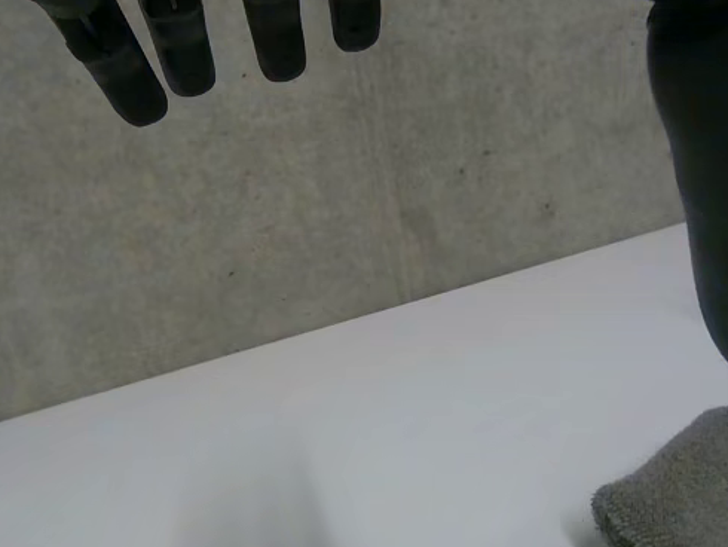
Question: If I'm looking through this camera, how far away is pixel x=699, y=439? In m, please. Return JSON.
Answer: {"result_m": 0.334}

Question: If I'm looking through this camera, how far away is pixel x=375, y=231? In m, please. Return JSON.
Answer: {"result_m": 0.734}

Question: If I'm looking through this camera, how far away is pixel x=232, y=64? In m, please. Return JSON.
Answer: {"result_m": 0.639}

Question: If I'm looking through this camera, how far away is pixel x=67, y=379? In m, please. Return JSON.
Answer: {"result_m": 0.692}

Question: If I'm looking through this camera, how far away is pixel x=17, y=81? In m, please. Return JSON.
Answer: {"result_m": 0.599}

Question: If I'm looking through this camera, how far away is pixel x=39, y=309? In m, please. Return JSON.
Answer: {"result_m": 0.665}

